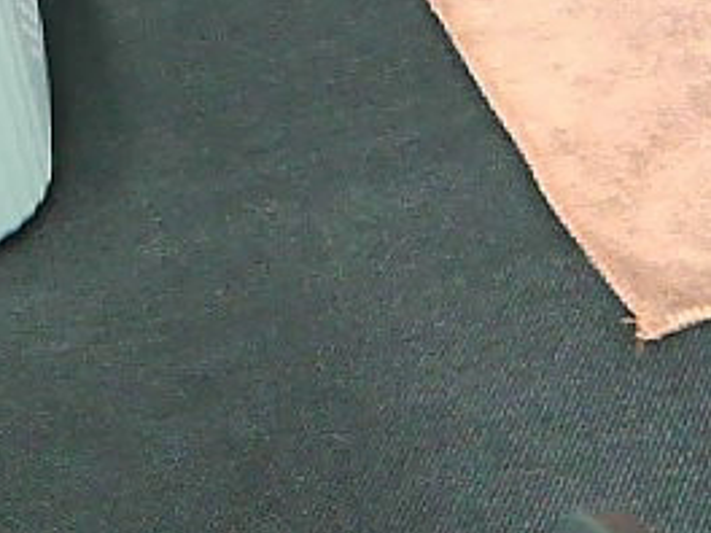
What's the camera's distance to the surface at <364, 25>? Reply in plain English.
From where the picture was taken, the surface at <364, 25> is about 53.6 centimeters away.
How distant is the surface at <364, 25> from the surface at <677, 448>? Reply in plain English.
Between the surface at <677, 448> and the surface at <364, 25>, the distance is 21.4 centimeters.
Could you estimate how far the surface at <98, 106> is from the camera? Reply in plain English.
The depth of the surface at <98, 106> is 51.1 centimeters.
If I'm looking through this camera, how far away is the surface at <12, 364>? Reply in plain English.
The surface at <12, 364> lies at roughly 43.3 centimeters from the camera.
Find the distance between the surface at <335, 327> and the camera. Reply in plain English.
The surface at <335, 327> appears at a camera distance of 44.1 centimeters.
